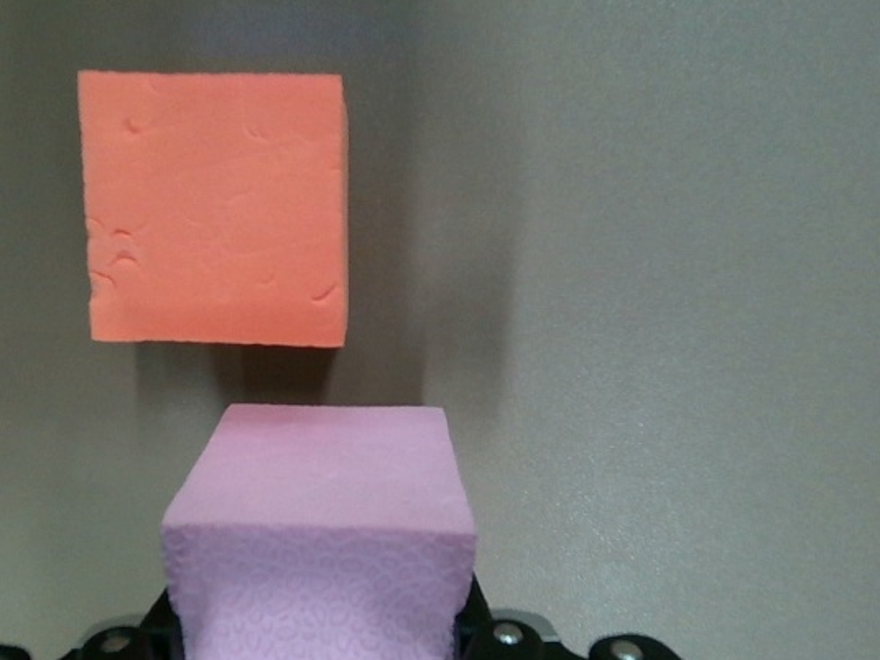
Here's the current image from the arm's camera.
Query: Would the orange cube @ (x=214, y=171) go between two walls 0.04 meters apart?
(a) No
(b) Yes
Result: (a) No
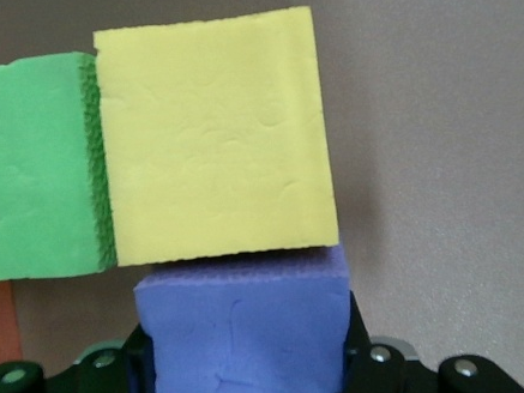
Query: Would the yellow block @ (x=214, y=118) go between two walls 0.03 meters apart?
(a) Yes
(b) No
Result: (b) No
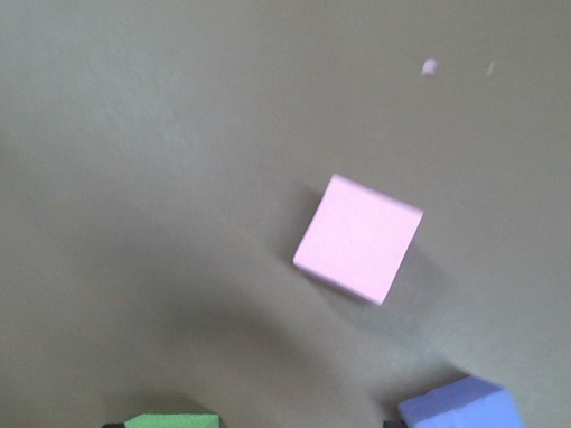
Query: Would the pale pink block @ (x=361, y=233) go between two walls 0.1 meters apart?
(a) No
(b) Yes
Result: (b) Yes
